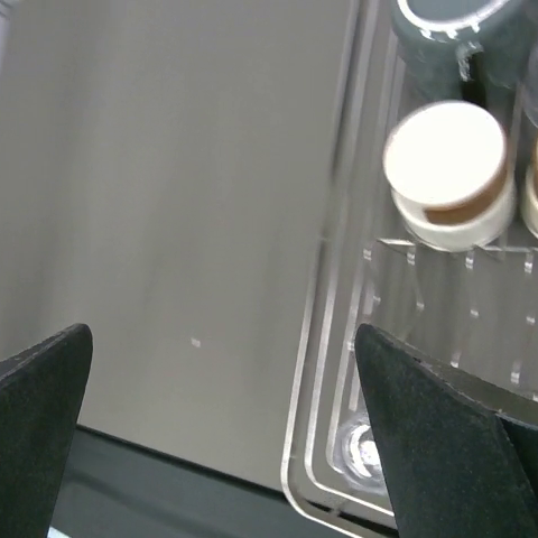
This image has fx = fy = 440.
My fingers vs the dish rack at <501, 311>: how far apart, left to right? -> 20.1 centimetres to the right
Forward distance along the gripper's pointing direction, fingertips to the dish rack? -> 10.3 centimetres
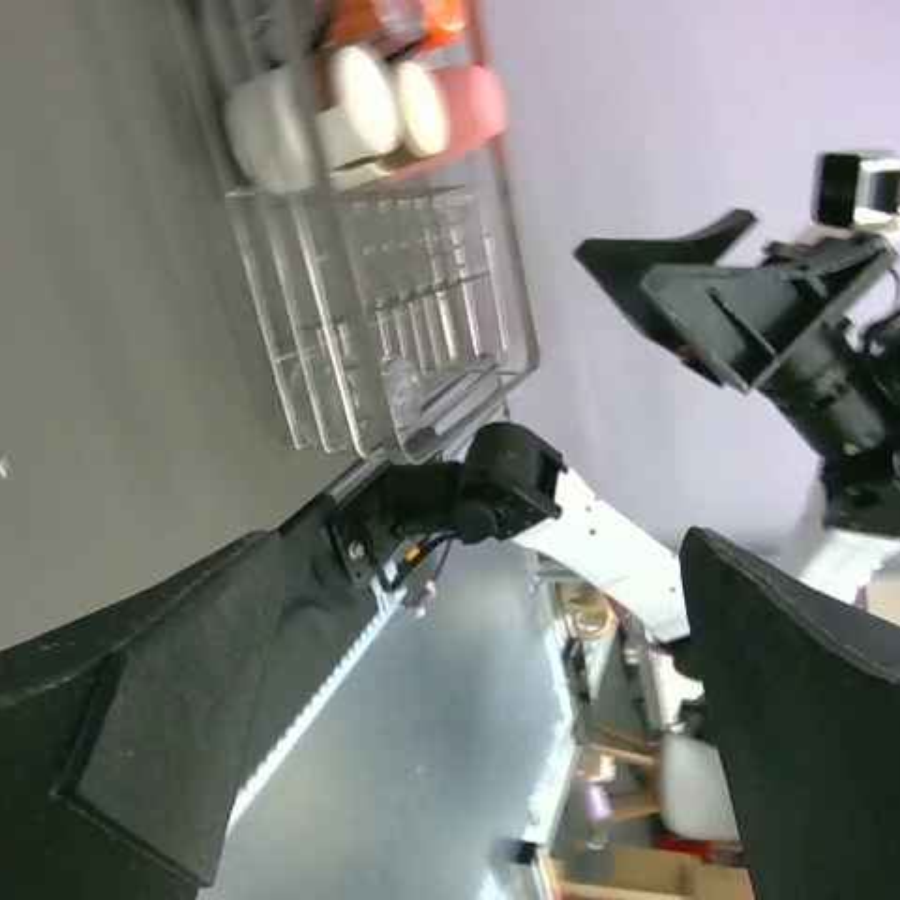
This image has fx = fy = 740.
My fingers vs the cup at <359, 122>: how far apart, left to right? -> 7.4 centimetres to the left
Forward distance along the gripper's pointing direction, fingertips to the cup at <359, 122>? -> 35.0 centimetres
